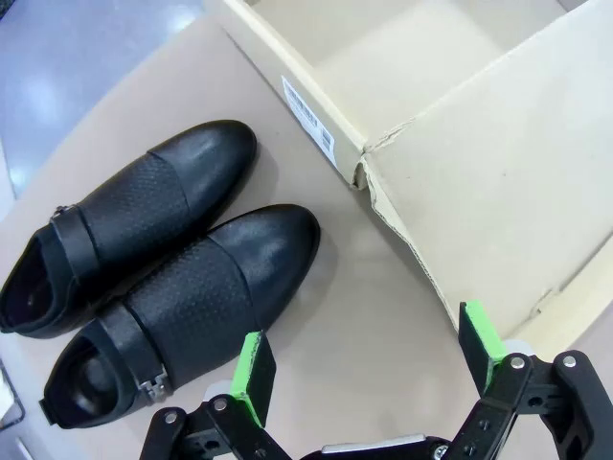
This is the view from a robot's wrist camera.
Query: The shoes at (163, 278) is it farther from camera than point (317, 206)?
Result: nope
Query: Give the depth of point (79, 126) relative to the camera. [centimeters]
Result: around 29.3 centimeters
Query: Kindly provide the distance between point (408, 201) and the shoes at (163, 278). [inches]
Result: around 6.7 inches
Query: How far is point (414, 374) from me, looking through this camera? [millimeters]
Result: around 257 millimeters
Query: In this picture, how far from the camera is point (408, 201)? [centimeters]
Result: around 16.0 centimeters
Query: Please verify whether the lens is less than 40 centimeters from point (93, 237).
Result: yep
